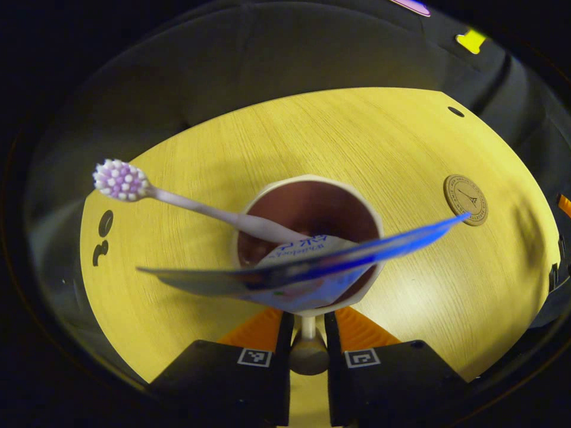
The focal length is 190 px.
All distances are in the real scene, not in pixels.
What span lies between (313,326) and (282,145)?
0.761 feet

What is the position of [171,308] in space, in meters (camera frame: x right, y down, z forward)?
(-0.135, 0.118, 0.162)

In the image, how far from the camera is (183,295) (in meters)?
0.17

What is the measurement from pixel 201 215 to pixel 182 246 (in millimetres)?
47

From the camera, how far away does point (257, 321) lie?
104mm

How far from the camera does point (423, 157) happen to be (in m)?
0.21

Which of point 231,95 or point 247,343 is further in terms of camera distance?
point 231,95

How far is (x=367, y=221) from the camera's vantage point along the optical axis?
0.10 metres

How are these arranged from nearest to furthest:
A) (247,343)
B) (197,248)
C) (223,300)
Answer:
(247,343), (223,300), (197,248)

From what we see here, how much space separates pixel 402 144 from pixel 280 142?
0.596ft

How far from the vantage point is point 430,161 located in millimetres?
211

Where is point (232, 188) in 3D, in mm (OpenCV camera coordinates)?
(-63, -34, 219)

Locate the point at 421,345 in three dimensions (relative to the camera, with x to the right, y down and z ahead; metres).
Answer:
(0.061, 0.071, 0.051)

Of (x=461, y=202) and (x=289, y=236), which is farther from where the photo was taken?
(x=461, y=202)

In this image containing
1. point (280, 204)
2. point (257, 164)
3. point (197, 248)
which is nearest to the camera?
point (280, 204)

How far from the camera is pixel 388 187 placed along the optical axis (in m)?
0.20

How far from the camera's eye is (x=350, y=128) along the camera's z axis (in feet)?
0.81

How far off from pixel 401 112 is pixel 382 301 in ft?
1.20

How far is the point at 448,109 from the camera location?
0.909ft

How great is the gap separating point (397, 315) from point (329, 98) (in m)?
0.39

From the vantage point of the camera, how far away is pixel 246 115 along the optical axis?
0.28 m

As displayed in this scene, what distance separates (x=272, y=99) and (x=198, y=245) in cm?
29.8

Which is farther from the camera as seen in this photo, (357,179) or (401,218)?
(357,179)
